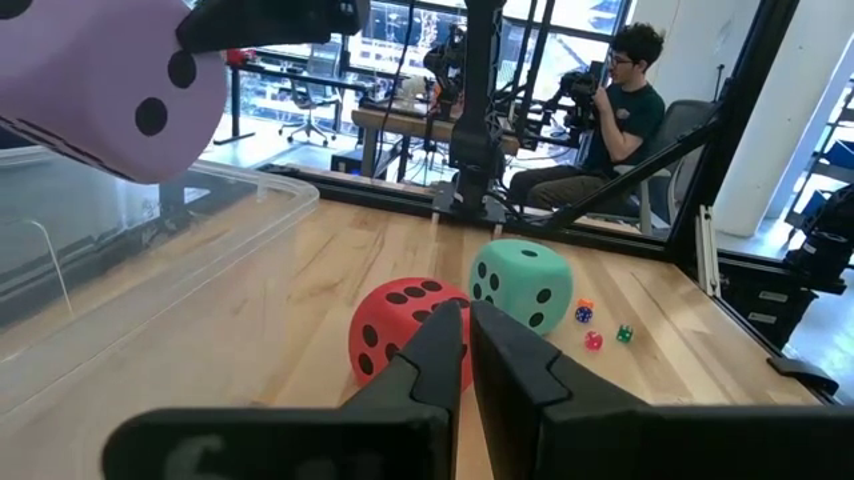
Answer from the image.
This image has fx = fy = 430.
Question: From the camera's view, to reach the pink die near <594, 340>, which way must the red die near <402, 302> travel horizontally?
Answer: right

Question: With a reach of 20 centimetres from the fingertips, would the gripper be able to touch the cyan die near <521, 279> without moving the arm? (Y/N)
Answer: N

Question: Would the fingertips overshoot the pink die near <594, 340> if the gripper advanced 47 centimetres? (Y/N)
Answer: Y

